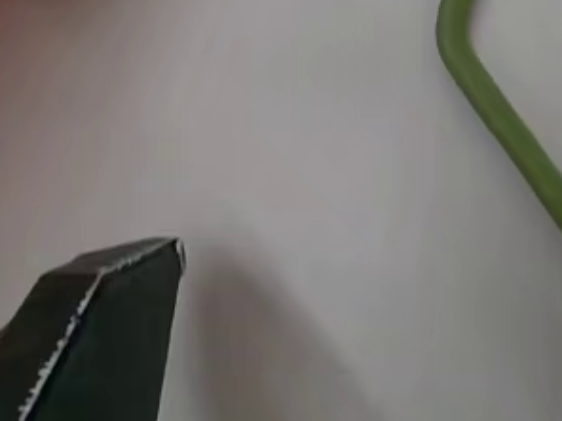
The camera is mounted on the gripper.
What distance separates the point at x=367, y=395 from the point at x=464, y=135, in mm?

42

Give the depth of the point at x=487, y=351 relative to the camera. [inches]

4.3

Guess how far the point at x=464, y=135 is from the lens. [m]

0.112

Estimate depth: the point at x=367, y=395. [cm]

11.2

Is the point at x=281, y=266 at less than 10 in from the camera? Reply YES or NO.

YES

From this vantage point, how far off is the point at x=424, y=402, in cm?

10.9

